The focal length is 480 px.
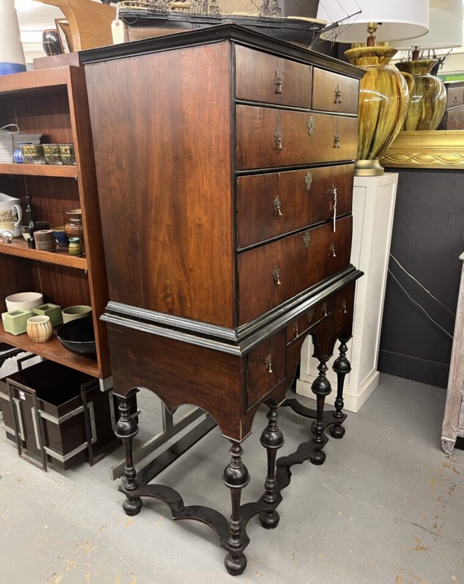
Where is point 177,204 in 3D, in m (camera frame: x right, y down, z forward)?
(-0.15, -0.24, 1.34)

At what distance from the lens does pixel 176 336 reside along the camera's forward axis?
1.42m

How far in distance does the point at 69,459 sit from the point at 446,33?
2766 mm

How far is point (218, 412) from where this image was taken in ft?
4.66

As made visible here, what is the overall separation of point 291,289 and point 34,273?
1445mm

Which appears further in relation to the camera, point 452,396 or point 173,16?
point 452,396

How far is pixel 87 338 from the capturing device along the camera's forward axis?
207cm

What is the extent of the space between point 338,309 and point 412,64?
1.49 m

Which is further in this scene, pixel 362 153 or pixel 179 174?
pixel 362 153

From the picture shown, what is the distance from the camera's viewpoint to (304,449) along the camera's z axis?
81.7 inches

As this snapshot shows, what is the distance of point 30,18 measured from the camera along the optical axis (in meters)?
6.45

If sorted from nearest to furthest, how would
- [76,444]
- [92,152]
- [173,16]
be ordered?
[173,16]
[92,152]
[76,444]

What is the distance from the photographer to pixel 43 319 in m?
2.06

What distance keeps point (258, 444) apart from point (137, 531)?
2.31 ft

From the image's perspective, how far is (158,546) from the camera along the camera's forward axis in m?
1.68

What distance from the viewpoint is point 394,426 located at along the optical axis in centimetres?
236

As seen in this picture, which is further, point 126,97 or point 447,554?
point 447,554

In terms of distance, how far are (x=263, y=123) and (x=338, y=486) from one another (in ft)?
4.78

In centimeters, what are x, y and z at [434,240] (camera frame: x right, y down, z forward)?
(110, -28, 261)

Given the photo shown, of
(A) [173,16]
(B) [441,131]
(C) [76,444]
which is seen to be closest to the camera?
(A) [173,16]

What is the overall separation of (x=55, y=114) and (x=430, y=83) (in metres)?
1.87

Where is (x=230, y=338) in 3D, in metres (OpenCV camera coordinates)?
(-0.01, 0.13, 1.32)

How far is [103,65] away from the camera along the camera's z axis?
1.38m
